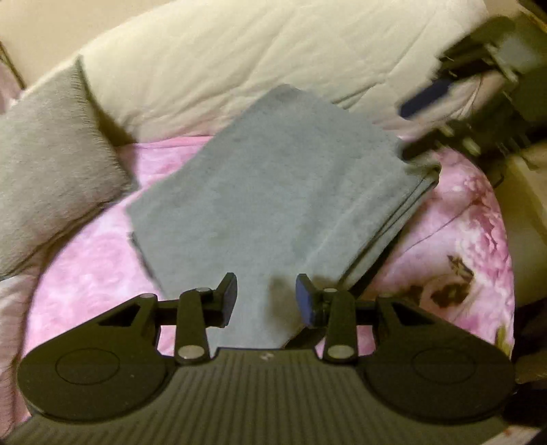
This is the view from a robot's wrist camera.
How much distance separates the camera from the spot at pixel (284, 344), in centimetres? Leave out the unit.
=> 18
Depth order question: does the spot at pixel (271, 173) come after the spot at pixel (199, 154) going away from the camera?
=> No
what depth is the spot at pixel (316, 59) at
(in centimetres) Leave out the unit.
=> 30
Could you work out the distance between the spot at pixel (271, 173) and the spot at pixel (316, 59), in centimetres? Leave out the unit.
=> 20
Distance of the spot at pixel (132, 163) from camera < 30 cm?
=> No
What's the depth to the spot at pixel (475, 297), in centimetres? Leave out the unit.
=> 21
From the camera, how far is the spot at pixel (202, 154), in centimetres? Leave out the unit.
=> 30
